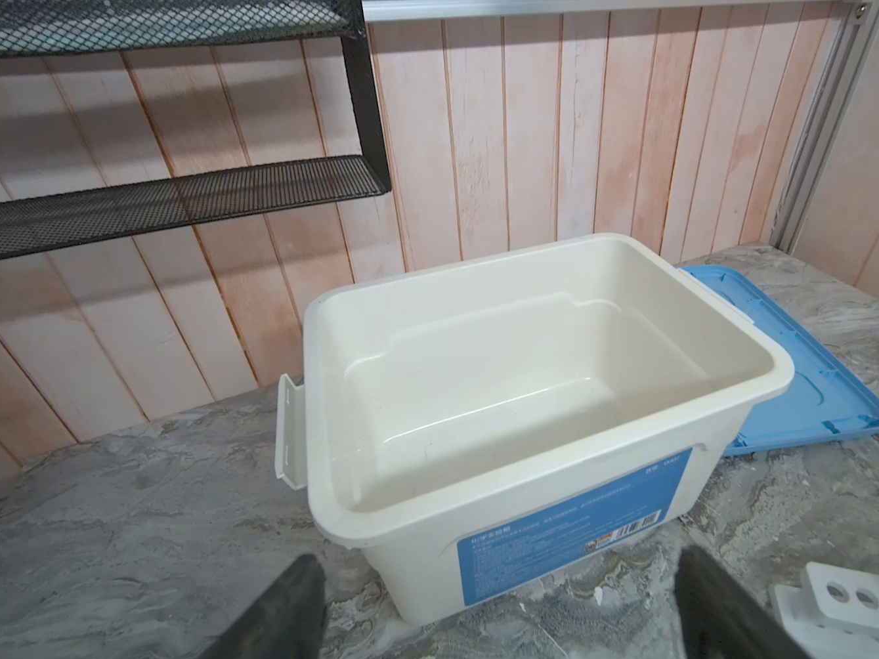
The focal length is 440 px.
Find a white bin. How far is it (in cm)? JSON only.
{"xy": [518, 411], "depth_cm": 49.9}
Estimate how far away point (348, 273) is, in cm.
53.7
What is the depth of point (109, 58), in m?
0.36
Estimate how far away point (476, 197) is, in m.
0.56
